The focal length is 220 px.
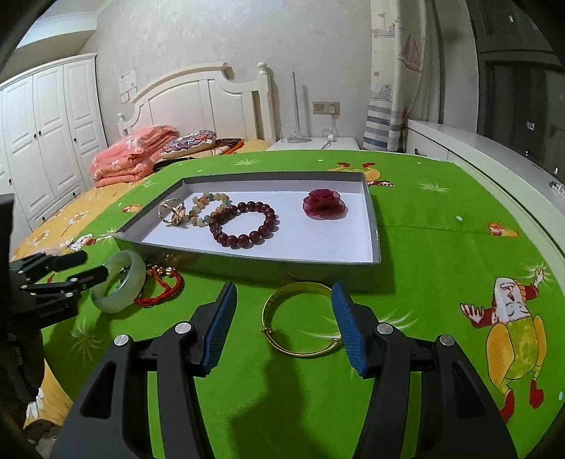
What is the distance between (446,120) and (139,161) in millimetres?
1764

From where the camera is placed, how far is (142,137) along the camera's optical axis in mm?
1160

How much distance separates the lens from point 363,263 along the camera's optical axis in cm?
14.1

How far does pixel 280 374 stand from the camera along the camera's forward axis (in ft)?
0.378

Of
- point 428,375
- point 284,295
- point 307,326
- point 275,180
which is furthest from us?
point 275,180

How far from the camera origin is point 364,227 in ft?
0.720

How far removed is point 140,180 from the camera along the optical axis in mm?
1178

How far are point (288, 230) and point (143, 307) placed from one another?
0.553ft

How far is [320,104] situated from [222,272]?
4.531 ft

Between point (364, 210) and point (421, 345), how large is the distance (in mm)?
195

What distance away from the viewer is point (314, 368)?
116mm

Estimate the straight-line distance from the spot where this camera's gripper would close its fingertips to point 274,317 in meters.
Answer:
0.034

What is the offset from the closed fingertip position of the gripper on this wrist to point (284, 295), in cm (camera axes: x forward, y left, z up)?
(3.7, 0.1, -1.2)

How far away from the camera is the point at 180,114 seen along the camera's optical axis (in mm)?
1381

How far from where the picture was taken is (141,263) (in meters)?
0.184

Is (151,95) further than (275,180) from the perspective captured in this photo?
Yes

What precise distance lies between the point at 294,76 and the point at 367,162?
1137mm

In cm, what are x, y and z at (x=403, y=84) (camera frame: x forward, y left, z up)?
(61.5, -47.2, 59.0)

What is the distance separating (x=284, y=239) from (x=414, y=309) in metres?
0.139

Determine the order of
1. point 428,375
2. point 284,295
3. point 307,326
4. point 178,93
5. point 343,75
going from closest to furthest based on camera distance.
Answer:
point 428,375, point 307,326, point 284,295, point 343,75, point 178,93

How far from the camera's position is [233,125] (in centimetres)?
138.4

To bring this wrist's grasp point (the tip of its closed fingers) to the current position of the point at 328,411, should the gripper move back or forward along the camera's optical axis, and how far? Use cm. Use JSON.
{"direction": "back", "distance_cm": 3.8}

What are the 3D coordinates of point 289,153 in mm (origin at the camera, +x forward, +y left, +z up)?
(490, -12, 189)

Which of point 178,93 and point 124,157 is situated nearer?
point 124,157

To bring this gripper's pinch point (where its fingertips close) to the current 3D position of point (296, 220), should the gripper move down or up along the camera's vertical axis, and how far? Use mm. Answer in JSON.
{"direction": "up", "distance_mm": 51}

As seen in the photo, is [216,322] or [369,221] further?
[369,221]

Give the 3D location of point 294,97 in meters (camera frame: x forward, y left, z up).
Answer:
(1.210, -0.068, 0.876)
